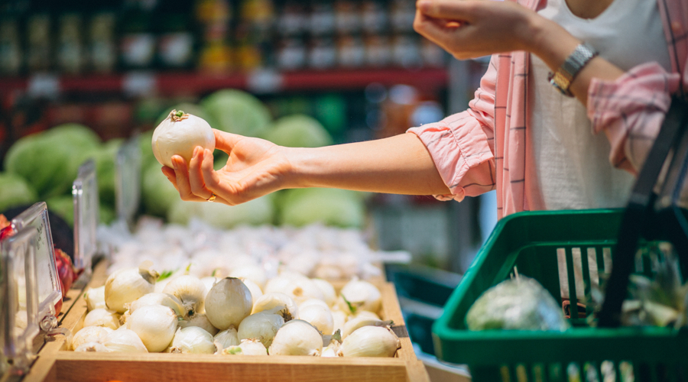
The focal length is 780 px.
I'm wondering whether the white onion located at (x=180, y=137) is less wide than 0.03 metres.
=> No.
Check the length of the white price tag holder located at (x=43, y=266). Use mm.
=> 158
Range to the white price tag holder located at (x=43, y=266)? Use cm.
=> 94.8
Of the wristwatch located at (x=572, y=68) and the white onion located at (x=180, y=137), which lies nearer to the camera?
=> wristwatch
